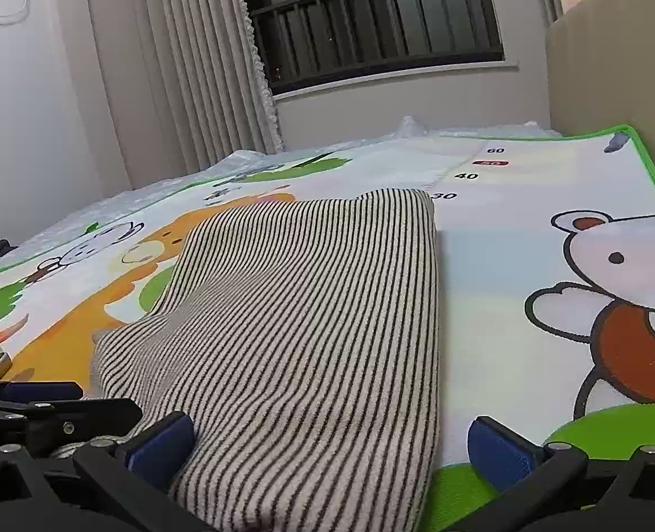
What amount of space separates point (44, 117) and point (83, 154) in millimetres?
290

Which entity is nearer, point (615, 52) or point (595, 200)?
point (595, 200)

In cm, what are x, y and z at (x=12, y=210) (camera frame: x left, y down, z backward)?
(136.9, -29.4, -146.1)

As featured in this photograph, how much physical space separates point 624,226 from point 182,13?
2.47 m

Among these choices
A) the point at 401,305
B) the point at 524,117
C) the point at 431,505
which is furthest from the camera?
the point at 524,117

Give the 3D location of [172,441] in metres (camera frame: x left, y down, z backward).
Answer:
(0.046, 0.051, -0.111)

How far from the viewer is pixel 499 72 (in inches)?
69.69

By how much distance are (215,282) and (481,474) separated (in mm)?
202

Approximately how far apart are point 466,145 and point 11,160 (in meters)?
1.81

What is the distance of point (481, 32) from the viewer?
1813 millimetres

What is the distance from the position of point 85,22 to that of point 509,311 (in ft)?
7.94

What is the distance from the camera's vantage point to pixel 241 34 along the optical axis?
199.8cm

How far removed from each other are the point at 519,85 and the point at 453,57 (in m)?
0.36

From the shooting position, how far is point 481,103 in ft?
6.11

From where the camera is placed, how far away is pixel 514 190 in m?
0.44

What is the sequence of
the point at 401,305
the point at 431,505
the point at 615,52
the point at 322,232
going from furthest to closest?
the point at 615,52 > the point at 322,232 > the point at 401,305 > the point at 431,505

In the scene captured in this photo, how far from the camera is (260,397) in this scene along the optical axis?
0.518 ft

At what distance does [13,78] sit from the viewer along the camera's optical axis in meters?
1.40

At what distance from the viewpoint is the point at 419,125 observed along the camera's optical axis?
1.15 meters

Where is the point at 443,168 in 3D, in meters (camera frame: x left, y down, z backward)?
(-0.170, -0.148, -0.602)

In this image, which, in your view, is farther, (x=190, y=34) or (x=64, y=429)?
(x=190, y=34)

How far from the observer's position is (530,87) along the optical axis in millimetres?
1727

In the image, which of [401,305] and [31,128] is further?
[31,128]
